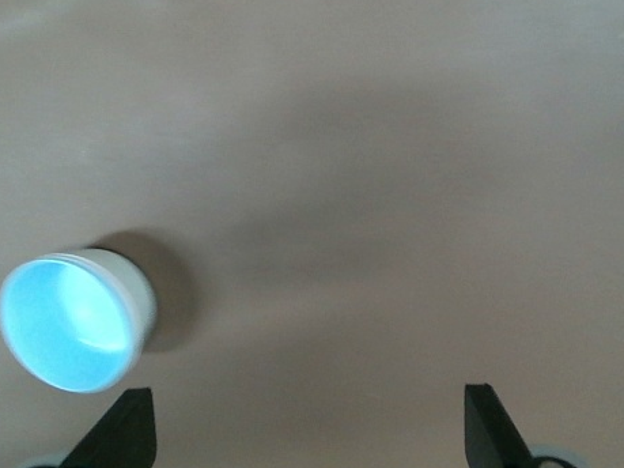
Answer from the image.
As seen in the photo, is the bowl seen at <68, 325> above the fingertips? yes
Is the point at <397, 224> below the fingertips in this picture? no
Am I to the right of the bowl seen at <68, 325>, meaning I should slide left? yes
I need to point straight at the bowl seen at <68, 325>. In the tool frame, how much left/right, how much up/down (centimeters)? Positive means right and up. (-23.7, -8.8)
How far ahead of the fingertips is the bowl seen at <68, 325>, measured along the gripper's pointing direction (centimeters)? 30.4
